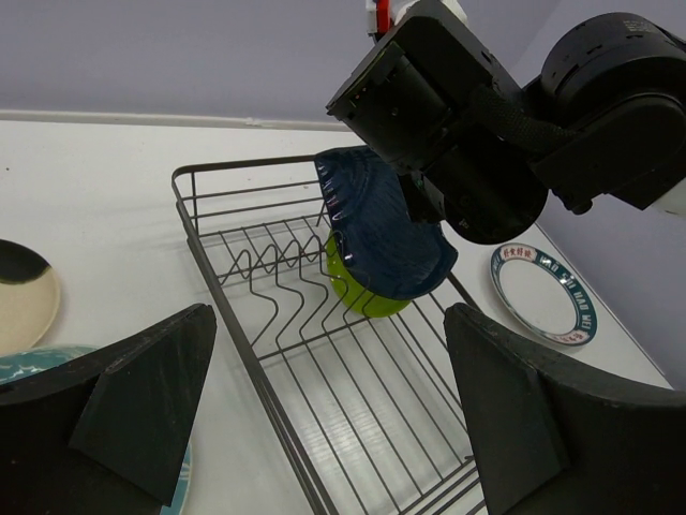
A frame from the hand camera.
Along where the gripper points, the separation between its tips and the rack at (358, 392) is 9.7 cm.
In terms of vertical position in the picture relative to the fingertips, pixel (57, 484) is further down.
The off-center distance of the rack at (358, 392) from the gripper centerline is 2.0 cm to the right.
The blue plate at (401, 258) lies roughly 27.6 cm from the fingertips.
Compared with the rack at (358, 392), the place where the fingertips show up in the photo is higher.
